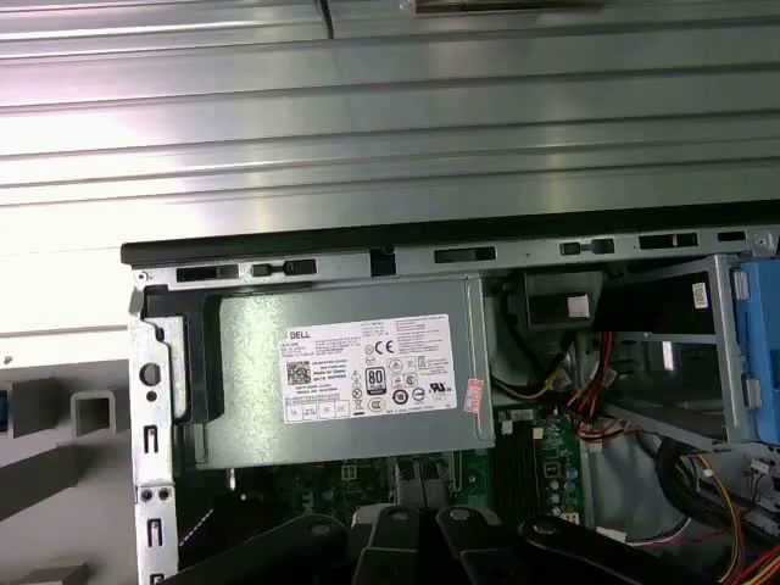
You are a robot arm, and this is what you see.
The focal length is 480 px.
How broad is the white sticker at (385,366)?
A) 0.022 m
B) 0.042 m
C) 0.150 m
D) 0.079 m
B)

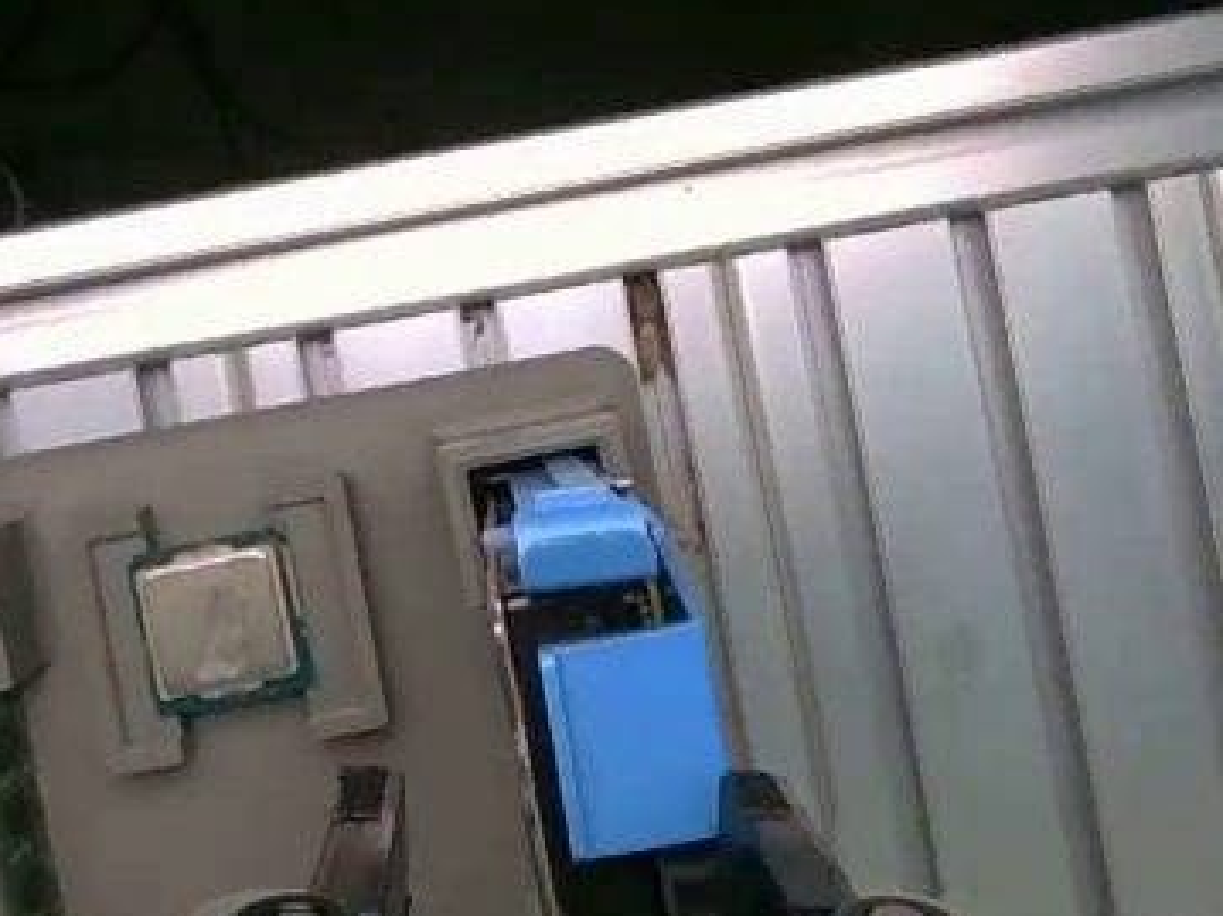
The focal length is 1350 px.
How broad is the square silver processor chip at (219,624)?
0.033 m

